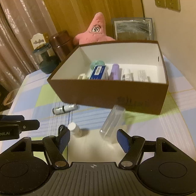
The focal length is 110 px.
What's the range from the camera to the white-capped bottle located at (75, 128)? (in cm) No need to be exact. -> about 27cm
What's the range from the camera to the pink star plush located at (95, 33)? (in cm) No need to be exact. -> about 47cm
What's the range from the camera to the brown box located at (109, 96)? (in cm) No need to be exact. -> about 29cm
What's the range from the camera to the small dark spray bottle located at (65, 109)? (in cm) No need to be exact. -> about 37cm
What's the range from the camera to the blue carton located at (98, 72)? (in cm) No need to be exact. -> about 37cm
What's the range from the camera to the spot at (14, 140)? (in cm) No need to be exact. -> about 34cm
